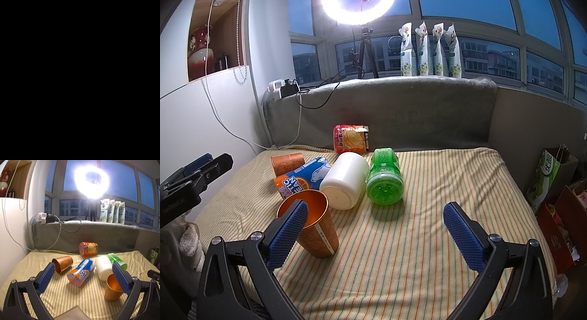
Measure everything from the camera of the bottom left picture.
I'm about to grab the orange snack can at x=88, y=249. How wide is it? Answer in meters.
0.078 meters.
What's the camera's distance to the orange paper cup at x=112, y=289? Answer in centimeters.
15.0 centimeters.
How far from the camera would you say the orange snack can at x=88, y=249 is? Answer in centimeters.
42.4 centimeters.
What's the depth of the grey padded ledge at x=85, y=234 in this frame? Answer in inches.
19.0 inches.
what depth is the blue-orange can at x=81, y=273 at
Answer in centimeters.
24.4 centimeters.
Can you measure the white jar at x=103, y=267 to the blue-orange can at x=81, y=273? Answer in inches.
3.4 inches.
